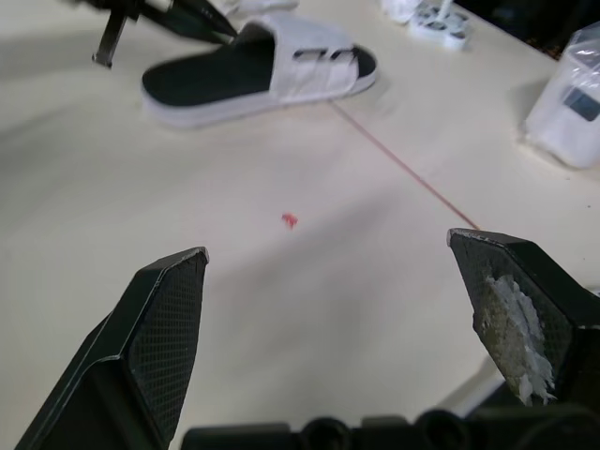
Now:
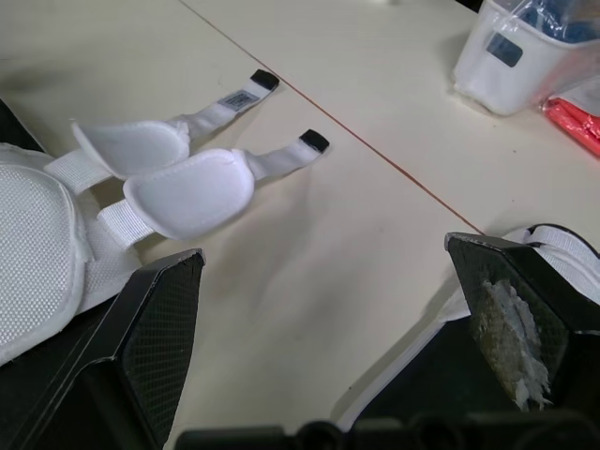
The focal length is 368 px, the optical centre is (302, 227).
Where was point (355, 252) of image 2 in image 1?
[412, 293]
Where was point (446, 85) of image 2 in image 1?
[517, 134]
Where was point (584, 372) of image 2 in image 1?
on the gripper
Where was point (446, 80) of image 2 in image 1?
[517, 129]
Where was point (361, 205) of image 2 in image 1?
[421, 248]
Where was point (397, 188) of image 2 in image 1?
hidden
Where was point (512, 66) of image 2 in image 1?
[590, 120]
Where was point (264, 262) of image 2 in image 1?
[325, 292]
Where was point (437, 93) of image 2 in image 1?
[507, 141]
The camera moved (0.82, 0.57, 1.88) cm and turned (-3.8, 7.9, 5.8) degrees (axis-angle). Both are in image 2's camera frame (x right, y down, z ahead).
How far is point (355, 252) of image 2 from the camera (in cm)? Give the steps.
Match in image 1: (412, 293)
Lens distortion: small
Without the rotation = (412, 293) rotated by (3.8, -7.9, -5.8) degrees = (363, 258)
Shift in x = 363 - 355 = 8 px, too small to triangulate
Depth by eye ≈ 24.8 cm
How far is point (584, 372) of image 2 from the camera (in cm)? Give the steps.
Match in image 1: it moves with the camera, so can't triangulate
Depth by eye ≈ 5.9 cm
